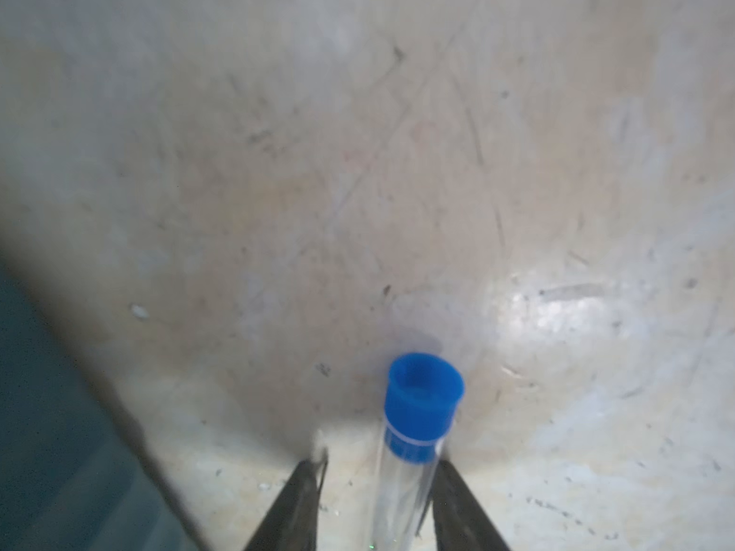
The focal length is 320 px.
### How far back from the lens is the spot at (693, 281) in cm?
Estimated at 6.1 centimeters.

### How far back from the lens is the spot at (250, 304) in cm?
Estimated at 6.9 centimeters.

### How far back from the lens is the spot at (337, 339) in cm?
Estimated at 7.1 centimeters.

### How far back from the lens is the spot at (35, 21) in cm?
Estimated at 5.0 centimeters.

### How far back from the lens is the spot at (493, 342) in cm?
Estimated at 6.9 centimeters.

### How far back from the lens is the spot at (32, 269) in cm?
Estimated at 6.9 centimeters.

